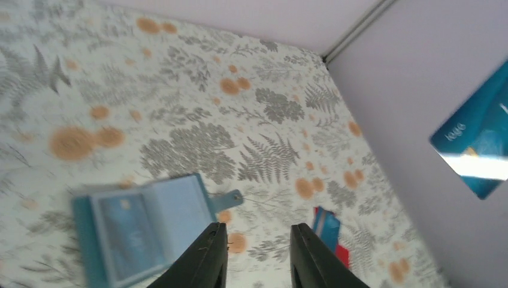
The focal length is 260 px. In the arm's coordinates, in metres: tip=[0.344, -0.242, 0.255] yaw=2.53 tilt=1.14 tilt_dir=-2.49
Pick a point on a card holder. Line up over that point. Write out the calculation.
Card holder: pixel (140, 224)
Spot straight below the gripper: below the picture
Offset right in the picture ≈ -0.010 m
Offset up in the picture ≈ 0.064 m
Picture right, in the arm's axes = (cos(yaw), sin(yaw)) = (cos(2.53), sin(2.53)) = (-0.819, 0.574)
Picture up, in the arm's axes = (-sin(yaw), cos(yaw)) = (-0.574, -0.819)
Move = offset right · picture right + offset up · picture up = -0.010 · (-0.819, 0.574) + 0.064 · (-0.574, -0.819) = (-0.029, -0.058) m
Goal = tip + move = (0.344, -0.242) + (-0.029, -0.058) = (0.315, -0.300) m
Length of the move = √((-0.029)² + (-0.058)²) = 0.065 m
Lined up already (within 0.02 m)? 0.065 ≥ 0.02, so no
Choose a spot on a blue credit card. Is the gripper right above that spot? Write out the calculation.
Blue credit card: pixel (469, 139)
Spot straight below the gripper: below the picture
Offset right in the picture ≈ 0.104 m
Offset up in the picture ≈ 0.054 m
Picture right, in the arm's axes = (cos(yaw), sin(yaw)) = (cos(2.53), sin(2.53)) = (-0.819, 0.574)
Picture up, in the arm's axes = (-sin(yaw), cos(yaw)) = (-0.574, -0.819)
Move = offset right · picture right + offset up · picture up = 0.104 · (-0.819, 0.574) + 0.054 · (-0.574, -0.819) = (-0.116, 0.015) m
Goal = tip + move = (0.344, -0.242) + (-0.116, 0.015) = (0.228, -0.227) m
Length of the move = √((-0.116)² + 0.015²) = 0.117 m
Lined up (within 0.02 m)? 0.117 ≥ 0.02, so no
